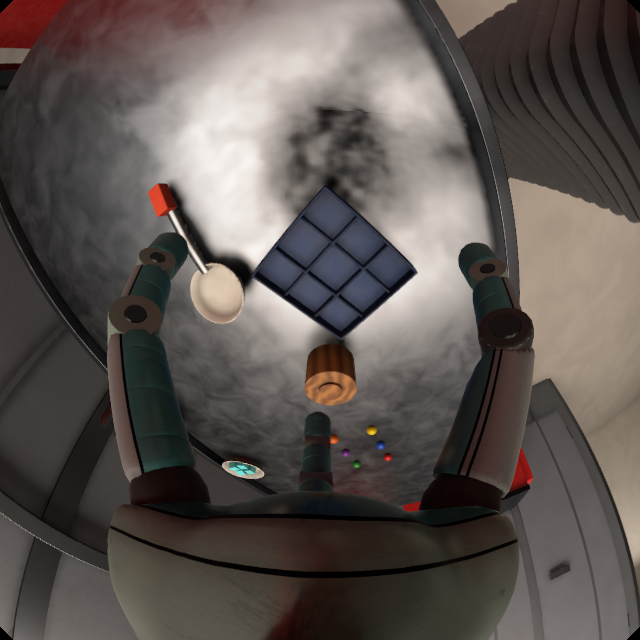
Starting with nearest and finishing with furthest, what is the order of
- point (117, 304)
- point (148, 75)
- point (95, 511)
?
point (117, 304)
point (148, 75)
point (95, 511)

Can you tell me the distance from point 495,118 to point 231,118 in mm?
437

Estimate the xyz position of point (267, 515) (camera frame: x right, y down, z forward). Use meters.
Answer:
(-0.006, 0.022, 0.025)

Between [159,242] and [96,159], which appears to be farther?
[96,159]

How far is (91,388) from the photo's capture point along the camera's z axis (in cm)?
72.0

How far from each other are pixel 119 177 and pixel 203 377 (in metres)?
0.34

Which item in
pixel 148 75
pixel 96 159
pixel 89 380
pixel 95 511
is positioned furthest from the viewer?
pixel 89 380

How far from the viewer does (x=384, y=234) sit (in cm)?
28.4

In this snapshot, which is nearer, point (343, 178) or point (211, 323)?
point (343, 178)

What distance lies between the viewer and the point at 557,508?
0.91 m

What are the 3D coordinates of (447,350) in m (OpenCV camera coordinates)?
(0.196, 0.047, 0.378)

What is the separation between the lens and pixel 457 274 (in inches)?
12.06

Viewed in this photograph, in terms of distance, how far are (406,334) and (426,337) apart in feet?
0.11

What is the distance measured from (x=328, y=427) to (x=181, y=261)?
13.4cm

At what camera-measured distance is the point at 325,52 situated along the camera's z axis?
0.17 meters

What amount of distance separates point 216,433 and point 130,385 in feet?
1.90

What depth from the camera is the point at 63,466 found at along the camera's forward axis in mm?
487

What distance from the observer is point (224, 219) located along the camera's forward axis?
27.8cm

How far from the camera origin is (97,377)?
2.501 ft

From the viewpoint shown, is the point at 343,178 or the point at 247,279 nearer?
the point at 343,178

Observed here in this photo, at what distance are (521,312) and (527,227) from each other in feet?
4.80

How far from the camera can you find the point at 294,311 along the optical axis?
13.63 inches

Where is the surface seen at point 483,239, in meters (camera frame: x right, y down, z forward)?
(0.202, -0.099, 0.277)
